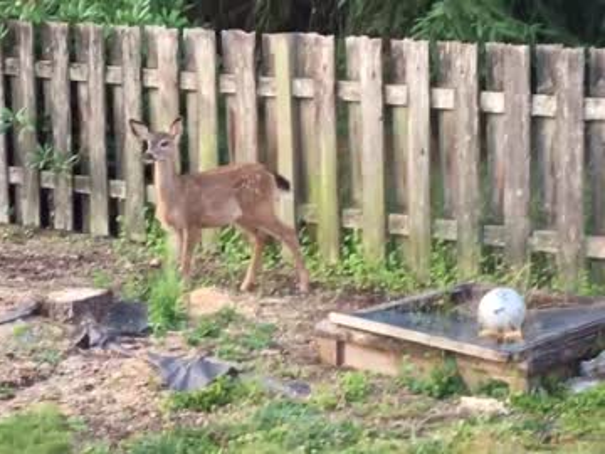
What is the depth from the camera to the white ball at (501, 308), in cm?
843.8
